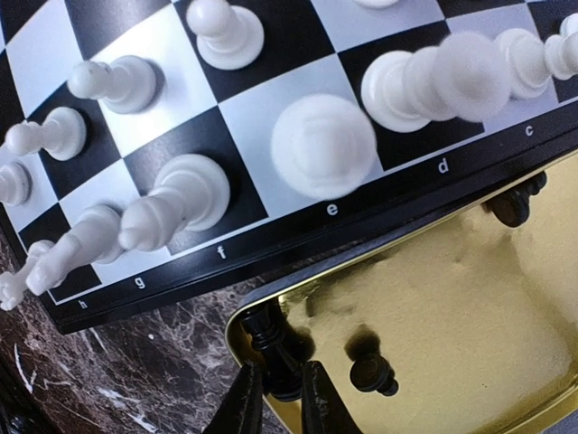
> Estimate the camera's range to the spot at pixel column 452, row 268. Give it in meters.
0.097 meters
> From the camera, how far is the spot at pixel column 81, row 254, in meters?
0.066 meters
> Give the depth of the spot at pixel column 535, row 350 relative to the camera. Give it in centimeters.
10.7 centimeters
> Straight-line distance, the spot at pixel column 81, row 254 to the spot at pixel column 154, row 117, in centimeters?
4.0 centimeters
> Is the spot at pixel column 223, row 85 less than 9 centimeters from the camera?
yes
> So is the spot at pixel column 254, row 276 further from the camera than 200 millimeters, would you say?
no
